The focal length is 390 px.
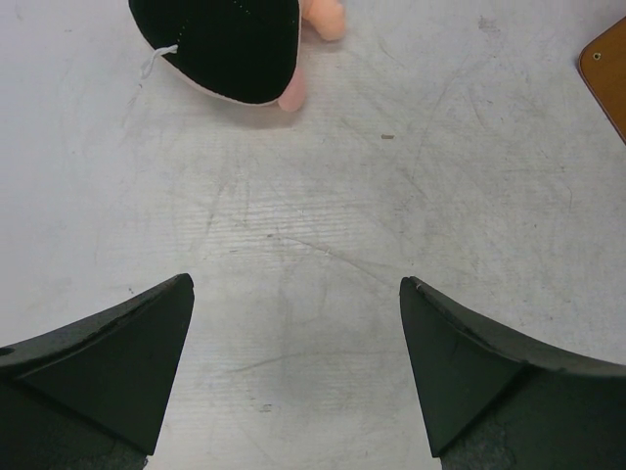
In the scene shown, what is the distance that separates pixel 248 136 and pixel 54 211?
161mm

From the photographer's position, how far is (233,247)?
0.297m

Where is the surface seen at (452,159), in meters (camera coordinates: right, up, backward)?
(0.114, 0.065, -0.309)

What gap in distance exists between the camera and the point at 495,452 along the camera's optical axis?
0.246 feet

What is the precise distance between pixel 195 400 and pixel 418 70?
31.5cm

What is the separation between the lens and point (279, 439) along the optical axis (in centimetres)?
28.8

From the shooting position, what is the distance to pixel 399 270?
0.987 feet

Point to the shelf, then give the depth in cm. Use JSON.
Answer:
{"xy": [608, 73], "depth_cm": 29.5}

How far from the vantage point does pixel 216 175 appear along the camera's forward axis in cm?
30.1

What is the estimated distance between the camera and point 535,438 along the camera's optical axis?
63mm

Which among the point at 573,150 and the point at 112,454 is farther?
the point at 573,150

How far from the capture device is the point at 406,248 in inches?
11.91

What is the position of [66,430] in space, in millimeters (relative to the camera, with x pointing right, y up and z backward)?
(-47, -37, -74)

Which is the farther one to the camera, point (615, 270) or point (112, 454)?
point (615, 270)

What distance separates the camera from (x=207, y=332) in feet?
0.958

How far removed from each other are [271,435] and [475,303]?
18.7 centimetres

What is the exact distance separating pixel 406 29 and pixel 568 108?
0.150 metres
